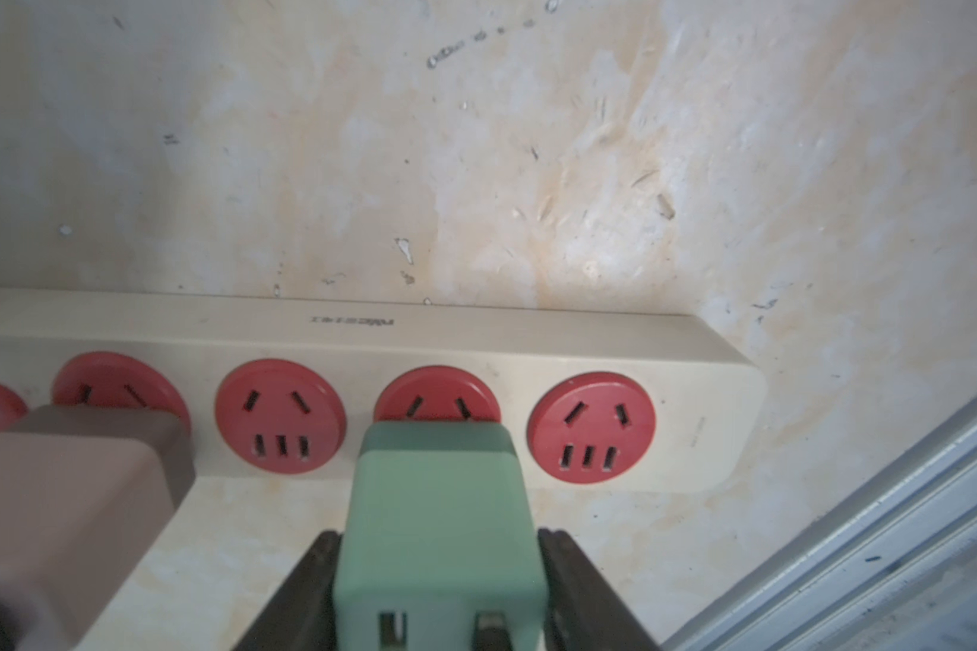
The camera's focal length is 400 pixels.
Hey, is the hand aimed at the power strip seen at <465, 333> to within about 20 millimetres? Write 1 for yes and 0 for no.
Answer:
0
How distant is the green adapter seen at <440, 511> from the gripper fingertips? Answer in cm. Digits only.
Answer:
1.6
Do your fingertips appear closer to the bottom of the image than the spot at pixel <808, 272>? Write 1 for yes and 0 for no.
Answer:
1
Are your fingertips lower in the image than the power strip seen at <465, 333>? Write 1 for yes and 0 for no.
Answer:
1
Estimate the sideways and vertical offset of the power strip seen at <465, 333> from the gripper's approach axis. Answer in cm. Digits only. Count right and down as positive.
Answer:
(1.0, -3.2)
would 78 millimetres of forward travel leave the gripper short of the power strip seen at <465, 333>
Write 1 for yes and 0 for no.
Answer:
0
